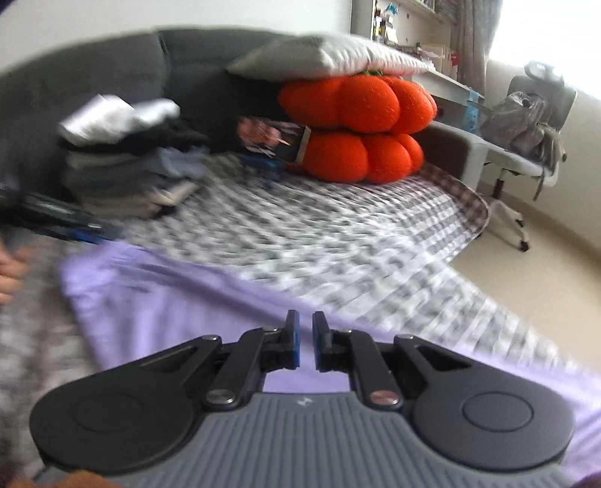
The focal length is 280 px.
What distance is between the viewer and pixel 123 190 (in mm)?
375

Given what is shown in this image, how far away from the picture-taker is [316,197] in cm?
46.2

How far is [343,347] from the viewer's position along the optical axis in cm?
9.4

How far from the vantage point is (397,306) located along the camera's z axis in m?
0.256

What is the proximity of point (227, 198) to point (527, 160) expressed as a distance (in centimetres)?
131.1

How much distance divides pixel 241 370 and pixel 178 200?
439 mm

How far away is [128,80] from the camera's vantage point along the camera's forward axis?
49.4 cm

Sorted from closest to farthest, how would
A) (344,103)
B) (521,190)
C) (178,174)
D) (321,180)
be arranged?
(178,174) → (344,103) → (321,180) → (521,190)

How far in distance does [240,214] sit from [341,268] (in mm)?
206

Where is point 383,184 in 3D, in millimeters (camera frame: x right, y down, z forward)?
(172, -138, 567)

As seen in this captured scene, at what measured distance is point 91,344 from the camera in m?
0.179

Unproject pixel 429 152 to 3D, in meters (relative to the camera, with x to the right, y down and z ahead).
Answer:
(0.329, -0.250, 0.642)

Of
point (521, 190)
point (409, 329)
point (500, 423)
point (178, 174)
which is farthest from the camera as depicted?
point (521, 190)

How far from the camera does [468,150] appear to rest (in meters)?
0.565

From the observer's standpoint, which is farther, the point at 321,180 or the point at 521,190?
the point at 521,190

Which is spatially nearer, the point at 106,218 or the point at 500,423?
the point at 500,423

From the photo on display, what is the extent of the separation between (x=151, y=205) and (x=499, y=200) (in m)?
1.580

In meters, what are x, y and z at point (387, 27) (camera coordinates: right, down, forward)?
(0.429, -1.117, 1.032)

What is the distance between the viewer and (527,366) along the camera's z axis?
0.186 m

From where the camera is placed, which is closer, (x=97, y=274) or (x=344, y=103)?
(x=97, y=274)

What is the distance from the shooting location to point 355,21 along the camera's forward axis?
1027 millimetres

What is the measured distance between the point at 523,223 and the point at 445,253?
1518 millimetres

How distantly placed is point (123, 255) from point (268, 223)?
0.209 meters
